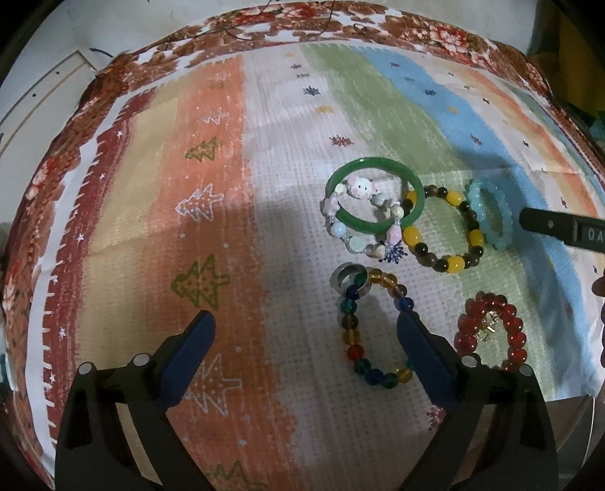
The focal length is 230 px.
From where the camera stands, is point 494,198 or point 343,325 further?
point 494,198

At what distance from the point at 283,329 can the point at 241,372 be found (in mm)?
37

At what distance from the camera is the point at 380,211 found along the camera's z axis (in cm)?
16.4

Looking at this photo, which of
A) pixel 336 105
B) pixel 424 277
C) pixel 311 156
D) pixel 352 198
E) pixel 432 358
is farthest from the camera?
pixel 336 105

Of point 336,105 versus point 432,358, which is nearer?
point 432,358

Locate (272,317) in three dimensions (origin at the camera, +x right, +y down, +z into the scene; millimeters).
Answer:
(-20, 40, 133)

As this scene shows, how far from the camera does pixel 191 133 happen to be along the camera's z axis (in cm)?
21.7

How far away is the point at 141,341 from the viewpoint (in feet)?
0.40

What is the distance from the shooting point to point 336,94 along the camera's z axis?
9.64 inches

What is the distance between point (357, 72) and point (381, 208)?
27.5cm

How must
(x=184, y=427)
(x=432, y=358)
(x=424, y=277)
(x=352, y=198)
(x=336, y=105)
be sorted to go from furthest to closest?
(x=336, y=105) → (x=352, y=198) → (x=424, y=277) → (x=184, y=427) → (x=432, y=358)

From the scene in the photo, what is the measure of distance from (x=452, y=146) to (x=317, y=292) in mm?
220

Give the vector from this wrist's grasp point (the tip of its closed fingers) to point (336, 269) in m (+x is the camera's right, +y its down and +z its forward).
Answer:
(0.020, -0.022, 0.016)

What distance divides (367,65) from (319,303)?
40.0 centimetres

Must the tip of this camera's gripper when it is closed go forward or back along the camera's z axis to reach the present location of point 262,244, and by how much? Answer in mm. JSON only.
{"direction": "forward", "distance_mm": 25}

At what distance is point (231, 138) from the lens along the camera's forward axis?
0.21 metres

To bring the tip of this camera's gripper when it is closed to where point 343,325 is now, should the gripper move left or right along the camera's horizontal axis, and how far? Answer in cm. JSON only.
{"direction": "right", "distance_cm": 2.2}

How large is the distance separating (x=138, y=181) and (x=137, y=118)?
0.17m

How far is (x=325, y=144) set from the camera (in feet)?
0.65

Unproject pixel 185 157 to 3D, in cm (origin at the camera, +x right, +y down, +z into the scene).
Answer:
(-12.2, -9.3, 19.9)

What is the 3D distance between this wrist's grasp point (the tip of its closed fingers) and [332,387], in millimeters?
48

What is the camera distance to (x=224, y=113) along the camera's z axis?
0.23 metres

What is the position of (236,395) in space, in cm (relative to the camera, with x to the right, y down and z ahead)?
(-3.9, 8.3, 10.9)

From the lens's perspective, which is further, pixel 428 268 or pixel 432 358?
pixel 428 268

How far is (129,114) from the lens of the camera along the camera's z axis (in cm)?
27.4

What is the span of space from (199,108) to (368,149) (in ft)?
0.73

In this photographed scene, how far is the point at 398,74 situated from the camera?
0.29 metres
